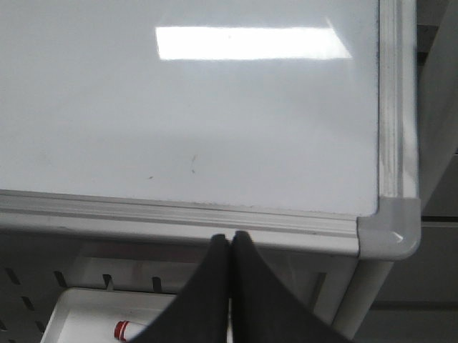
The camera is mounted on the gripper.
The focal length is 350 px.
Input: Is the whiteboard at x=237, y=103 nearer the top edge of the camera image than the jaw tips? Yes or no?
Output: yes
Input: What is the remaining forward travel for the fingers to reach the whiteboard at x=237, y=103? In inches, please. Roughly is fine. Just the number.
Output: 4
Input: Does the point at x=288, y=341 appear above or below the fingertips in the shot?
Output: below
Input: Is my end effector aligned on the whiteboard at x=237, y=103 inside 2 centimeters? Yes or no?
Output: no
